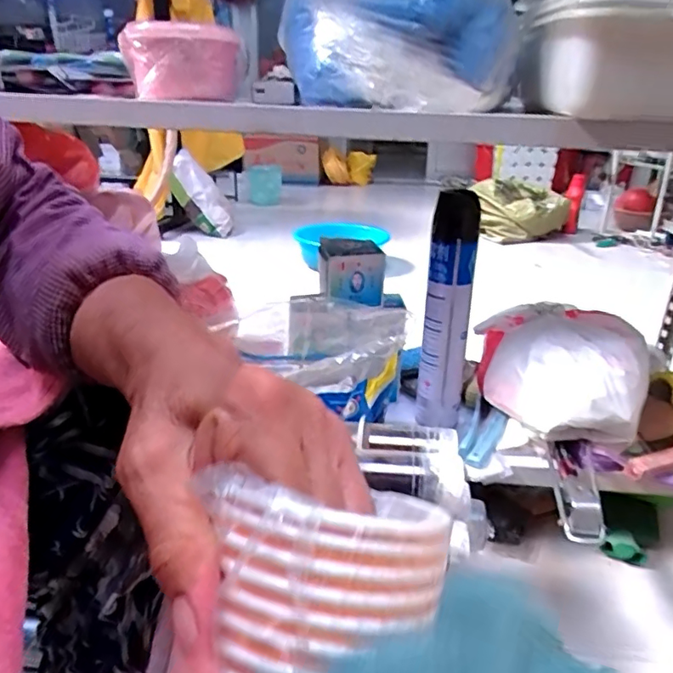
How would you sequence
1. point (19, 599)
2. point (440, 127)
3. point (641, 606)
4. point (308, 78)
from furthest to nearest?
point (641, 606)
point (308, 78)
point (440, 127)
point (19, 599)

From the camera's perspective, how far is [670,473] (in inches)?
27.91

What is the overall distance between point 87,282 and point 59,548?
16.2 cm

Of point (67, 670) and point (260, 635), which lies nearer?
point (260, 635)

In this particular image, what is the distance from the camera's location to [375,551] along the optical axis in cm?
16.1

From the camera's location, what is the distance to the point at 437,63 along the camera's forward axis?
63.5 cm

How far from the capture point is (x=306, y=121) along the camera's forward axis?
63.6 cm

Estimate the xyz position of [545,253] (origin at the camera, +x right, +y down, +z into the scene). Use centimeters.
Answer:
(100.9, -39.9, 262.1)

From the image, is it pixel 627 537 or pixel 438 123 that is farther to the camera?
pixel 627 537

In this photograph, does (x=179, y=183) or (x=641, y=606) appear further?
(x=179, y=183)

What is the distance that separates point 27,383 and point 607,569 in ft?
2.59

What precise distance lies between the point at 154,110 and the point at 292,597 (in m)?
0.58

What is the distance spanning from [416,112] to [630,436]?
49.5 centimetres

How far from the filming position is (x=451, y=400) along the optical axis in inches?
32.60

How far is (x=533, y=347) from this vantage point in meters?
0.76

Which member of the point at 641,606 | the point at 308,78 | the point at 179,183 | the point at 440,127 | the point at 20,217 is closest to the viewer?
the point at 20,217

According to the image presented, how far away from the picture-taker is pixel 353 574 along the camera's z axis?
16.0 cm

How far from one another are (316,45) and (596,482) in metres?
0.66

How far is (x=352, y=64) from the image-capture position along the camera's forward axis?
60.5 centimetres

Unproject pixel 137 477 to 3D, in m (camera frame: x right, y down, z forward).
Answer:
(-0.066, 0.047, 0.180)

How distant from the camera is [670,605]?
0.73 metres

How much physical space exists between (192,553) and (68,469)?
0.591 feet

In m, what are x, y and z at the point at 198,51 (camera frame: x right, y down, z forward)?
(-0.155, -0.319, 0.609)
